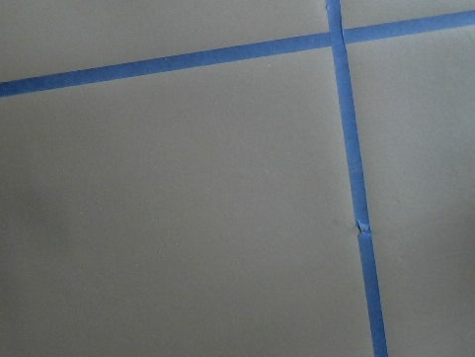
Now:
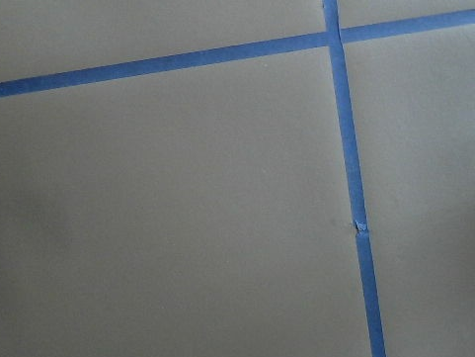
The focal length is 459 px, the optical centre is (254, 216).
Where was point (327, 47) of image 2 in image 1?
[330, 48]
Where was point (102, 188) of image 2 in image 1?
[105, 187]
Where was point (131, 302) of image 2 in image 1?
[134, 301]
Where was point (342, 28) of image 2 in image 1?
[345, 28]
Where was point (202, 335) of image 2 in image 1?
[205, 335]
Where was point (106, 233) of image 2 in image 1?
[108, 233]
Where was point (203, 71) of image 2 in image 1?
[207, 71]
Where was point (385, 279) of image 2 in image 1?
[387, 279]
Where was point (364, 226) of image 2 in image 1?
[367, 227]
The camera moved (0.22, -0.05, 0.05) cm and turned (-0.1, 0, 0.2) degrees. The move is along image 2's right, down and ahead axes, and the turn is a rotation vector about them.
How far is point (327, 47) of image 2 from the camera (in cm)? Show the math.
In image 1: (330, 48)
Lens distortion: small
Without the rotation = (330, 48) rotated by (0.1, 0, -0.2) degrees = (329, 47)
Parallax in x = 329 - 327 = 2 px, too small to triangulate
Depth ≈ 32.0 cm
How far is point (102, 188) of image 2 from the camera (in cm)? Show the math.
In image 1: (105, 187)
Lens distortion: small
Without the rotation = (105, 187) rotated by (0.1, 0, -0.2) degrees = (105, 187)
Parallax in x = 105 - 102 = 3 px, too small to triangulate
Depth ≈ 32.4 cm
